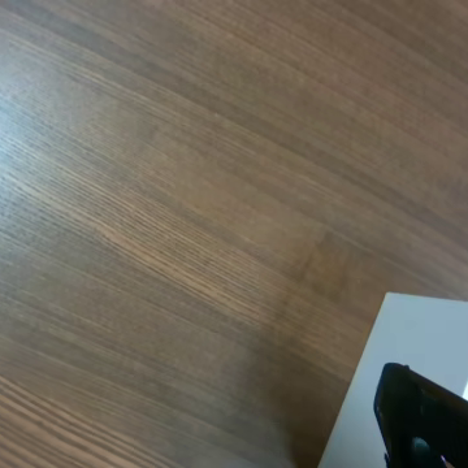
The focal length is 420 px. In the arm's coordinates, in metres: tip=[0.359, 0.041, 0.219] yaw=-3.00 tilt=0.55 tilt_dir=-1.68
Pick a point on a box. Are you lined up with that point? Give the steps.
Box: pixel (440, 336)
Where the gripper would land: (129, 301)
Gap right in the picture: about 0.204 m
Gap up in the picture: about -0.017 m
Picture right, in the arm's axes = (cos(yaw), sin(yaw)) = (cos(-3.00), sin(-3.00)) = (-0.990, -0.141)
Picture up, in the arm's axes = (-sin(yaw), cos(yaw)) = (0.141, -0.990)
Move = gap right * picture right + gap up * picture up = 0.204 * (-0.990, -0.141) + (-0.017) * (0.141, -0.990) = (-0.204, -0.012) m
New position = tip + move = (0.359, 0.041) + (-0.204, -0.012) = (0.155, 0.029) m
Distance to move = sqrt((-0.204)^2 + (-0.012)^2) = 0.204 m
Lined up (within 0.02 m)? 0.204 >= 0.02, so no
